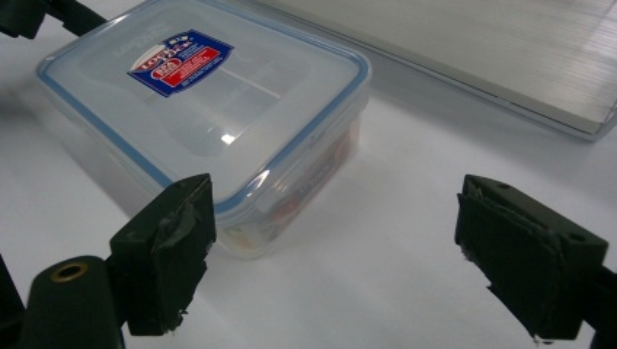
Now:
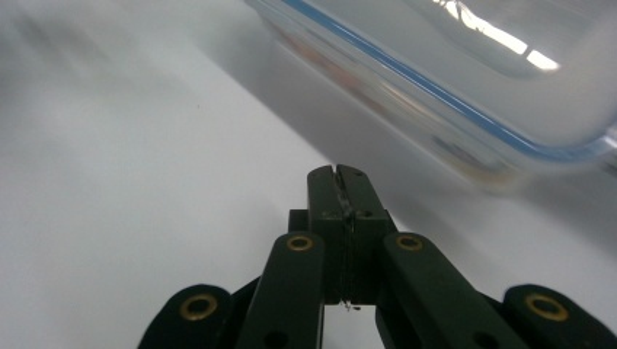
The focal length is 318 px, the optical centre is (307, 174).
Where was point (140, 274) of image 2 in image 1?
hidden
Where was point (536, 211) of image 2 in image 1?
[429, 126]
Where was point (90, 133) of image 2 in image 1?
hidden
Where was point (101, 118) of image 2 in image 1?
hidden
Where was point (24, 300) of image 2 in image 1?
[97, 217]
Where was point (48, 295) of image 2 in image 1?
[113, 213]
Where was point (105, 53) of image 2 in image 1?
hidden
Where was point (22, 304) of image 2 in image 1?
[97, 219]
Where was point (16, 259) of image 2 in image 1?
[89, 196]
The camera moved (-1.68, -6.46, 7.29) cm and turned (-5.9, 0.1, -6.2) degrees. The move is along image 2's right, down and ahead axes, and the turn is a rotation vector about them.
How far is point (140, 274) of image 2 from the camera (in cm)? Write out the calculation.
Match in image 1: hidden, so can't triangulate
Estimated depth: about 14.4 cm
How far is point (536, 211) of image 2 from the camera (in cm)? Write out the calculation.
Match in image 1: (429, 126)
Lens distortion: small
With the camera's turn undone = (429, 126) rotated by (5.9, -0.1, 6.2) degrees = (437, 106)
Disparity in y = 106 - 211 = -105 px
Pixels from centre = 106 - 174 = -68 px
Depth = (focal length * move down - pixels from centre * move ahead) / disparity = (318 * (-6.46) - (-68) * 7.29) / (-105) = (-2054.28 - (-495.72)) / (-105) = -1558.56 / (-105) = 14.8 cm
